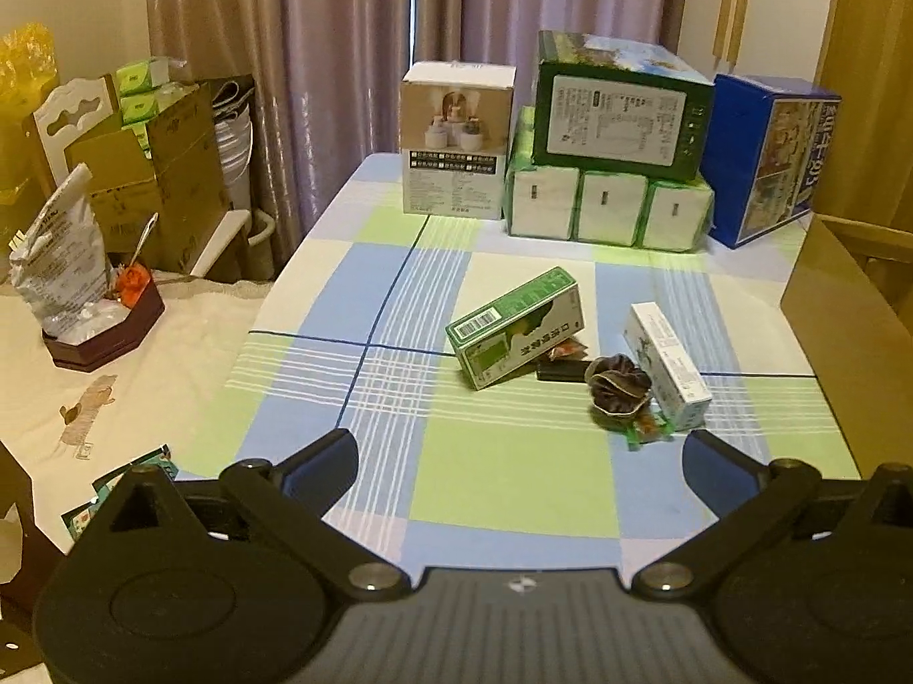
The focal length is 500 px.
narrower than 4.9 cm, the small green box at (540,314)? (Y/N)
N
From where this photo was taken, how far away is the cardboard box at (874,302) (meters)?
0.365 m
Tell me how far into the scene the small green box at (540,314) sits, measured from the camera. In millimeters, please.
415 mm
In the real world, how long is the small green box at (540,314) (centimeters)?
11.6 cm
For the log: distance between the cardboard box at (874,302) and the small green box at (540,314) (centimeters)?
30.4 cm
